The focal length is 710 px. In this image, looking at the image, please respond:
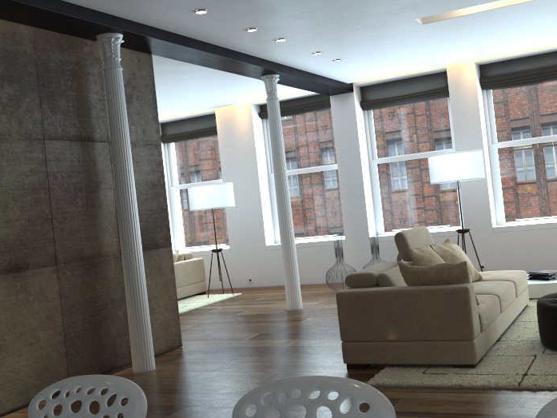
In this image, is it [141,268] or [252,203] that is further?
[252,203]

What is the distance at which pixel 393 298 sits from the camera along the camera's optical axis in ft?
16.8

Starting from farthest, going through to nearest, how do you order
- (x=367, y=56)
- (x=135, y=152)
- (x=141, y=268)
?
(x=367, y=56) > (x=135, y=152) > (x=141, y=268)

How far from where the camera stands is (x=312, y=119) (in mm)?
11450

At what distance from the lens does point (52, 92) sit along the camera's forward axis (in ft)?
19.0

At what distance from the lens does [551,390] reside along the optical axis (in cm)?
424

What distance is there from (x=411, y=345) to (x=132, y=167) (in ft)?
9.17

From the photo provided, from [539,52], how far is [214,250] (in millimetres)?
5456

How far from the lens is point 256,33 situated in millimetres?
6956

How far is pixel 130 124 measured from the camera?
6.63 metres

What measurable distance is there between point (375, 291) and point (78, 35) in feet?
10.8

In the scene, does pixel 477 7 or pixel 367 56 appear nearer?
pixel 477 7

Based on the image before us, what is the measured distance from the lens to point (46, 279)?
5552 mm

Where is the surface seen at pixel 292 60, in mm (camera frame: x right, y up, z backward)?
(163, 1775, -8431)

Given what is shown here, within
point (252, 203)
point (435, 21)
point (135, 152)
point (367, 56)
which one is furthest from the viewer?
point (252, 203)

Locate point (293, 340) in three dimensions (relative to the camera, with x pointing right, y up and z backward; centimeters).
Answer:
(14, -124, -670)

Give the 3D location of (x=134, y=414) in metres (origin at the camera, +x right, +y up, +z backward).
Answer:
(-0.39, -0.55, -1.92)

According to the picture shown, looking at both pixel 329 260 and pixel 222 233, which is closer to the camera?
pixel 329 260

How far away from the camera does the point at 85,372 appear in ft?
19.1

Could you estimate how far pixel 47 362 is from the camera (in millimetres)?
5485

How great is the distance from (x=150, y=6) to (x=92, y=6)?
46 centimetres

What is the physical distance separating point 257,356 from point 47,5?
3.31 m

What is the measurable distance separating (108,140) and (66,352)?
1876 mm
